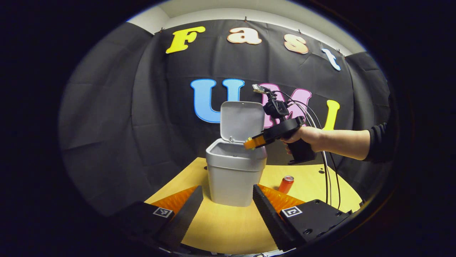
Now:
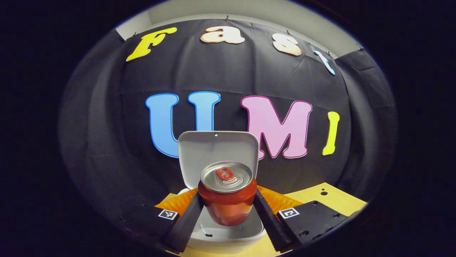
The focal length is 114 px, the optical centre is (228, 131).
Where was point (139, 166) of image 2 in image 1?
[179, 131]
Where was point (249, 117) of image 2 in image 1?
[263, 98]
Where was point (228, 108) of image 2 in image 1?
[249, 91]
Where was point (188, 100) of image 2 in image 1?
[222, 84]
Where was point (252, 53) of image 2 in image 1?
[266, 51]
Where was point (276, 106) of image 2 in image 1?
[282, 91]
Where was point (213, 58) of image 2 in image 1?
[238, 55]
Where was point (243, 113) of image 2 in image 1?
[259, 95]
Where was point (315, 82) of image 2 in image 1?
[317, 75]
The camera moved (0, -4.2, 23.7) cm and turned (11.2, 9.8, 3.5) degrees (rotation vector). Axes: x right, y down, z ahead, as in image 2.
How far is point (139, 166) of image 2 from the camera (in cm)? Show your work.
In image 1: (179, 131)
Lens distortion: too large to triangulate
Estimated depth ≈ 45.5 cm
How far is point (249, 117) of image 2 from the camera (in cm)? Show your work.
In image 1: (263, 98)
Lens distortion: too large to triangulate
Estimated depth ≈ 44.8 cm
